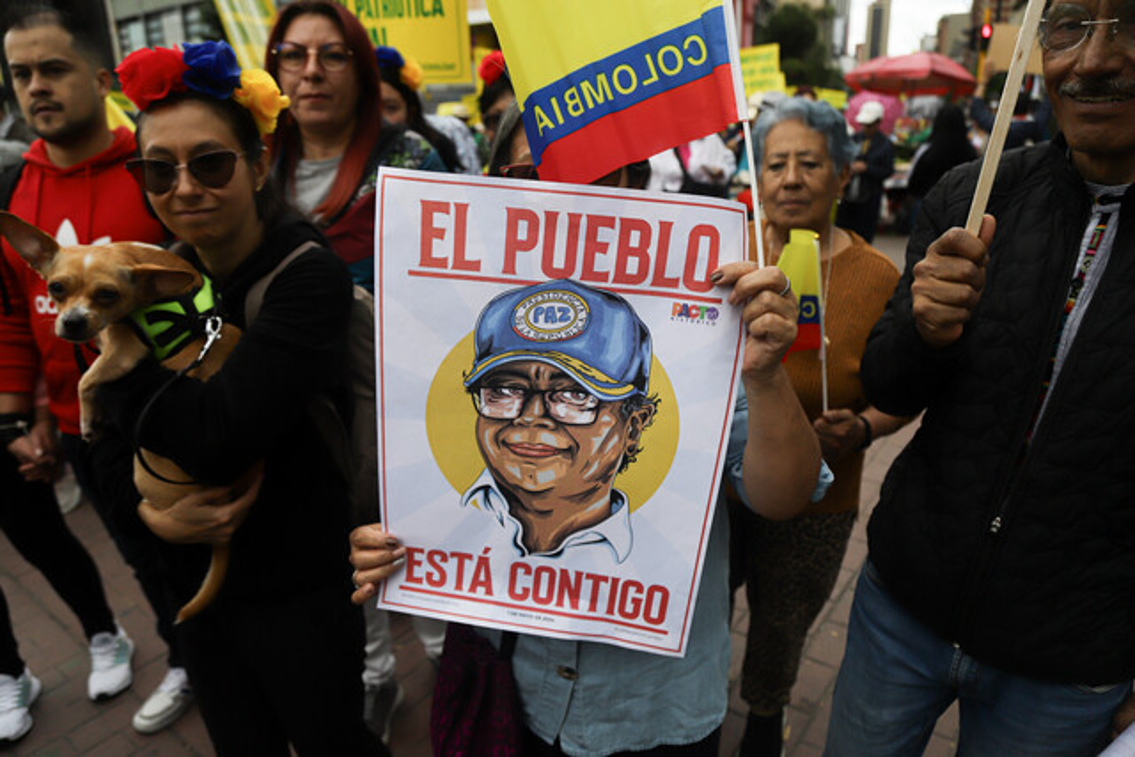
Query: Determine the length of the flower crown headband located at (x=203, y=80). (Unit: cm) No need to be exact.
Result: 24 cm
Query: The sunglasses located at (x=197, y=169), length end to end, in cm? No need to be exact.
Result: 15 cm
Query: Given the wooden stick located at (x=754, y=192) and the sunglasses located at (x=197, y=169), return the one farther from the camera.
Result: the sunglasses
